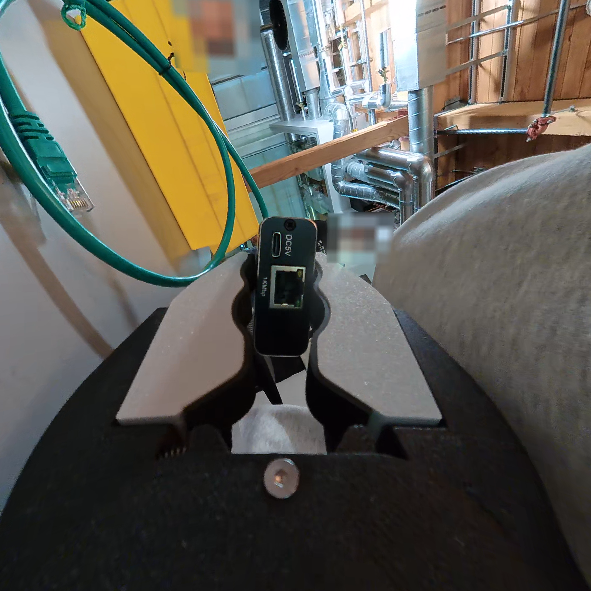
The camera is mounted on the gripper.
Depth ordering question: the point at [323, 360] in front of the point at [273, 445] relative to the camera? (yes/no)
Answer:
Yes.
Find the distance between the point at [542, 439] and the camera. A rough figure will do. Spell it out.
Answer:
Eight centimetres.
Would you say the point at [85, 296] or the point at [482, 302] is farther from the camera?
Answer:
The point at [85, 296].
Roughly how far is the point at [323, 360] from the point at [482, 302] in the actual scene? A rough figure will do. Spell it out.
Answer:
Six centimetres.
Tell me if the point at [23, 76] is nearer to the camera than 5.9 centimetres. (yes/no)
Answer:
No.
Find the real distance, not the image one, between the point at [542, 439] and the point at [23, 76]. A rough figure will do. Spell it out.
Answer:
Twenty-five centimetres.
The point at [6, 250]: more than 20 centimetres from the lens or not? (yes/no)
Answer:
No.
